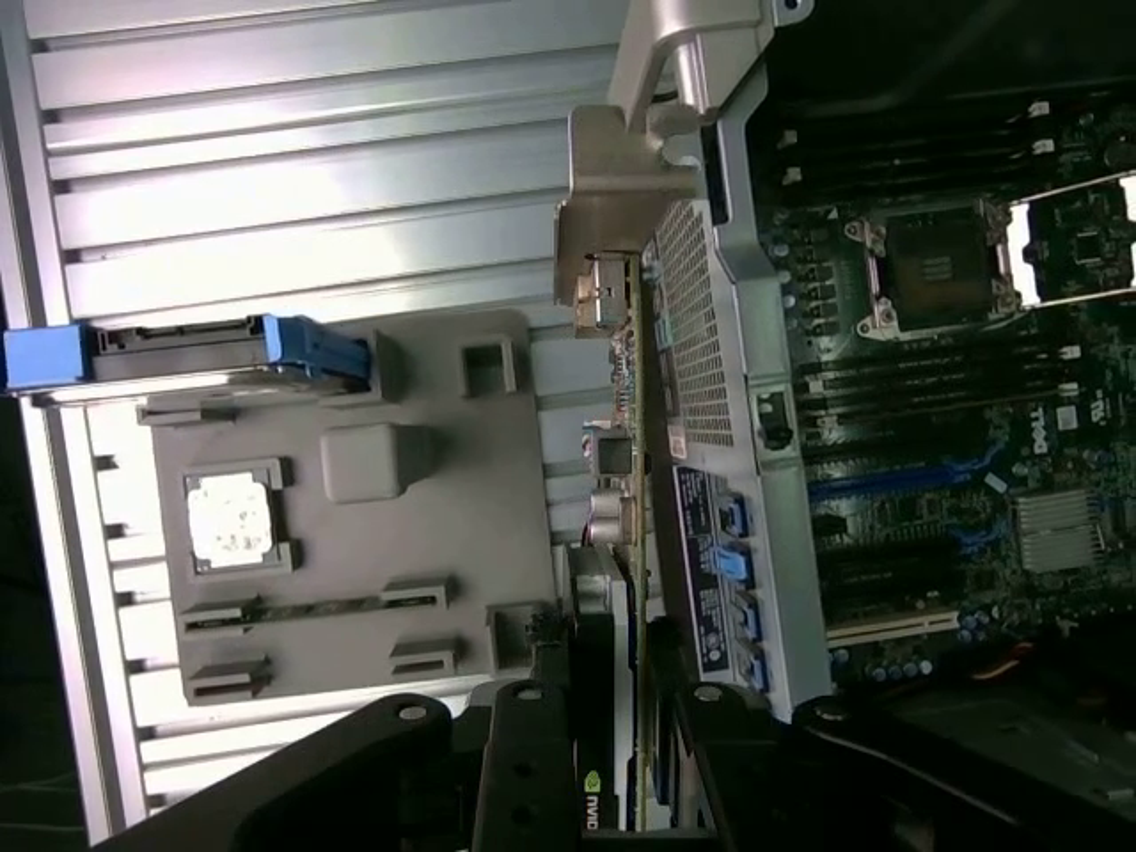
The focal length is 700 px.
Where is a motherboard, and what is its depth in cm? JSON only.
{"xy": [948, 249], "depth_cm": 39.4}
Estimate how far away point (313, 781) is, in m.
0.08
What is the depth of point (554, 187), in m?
0.41
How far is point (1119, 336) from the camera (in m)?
0.40
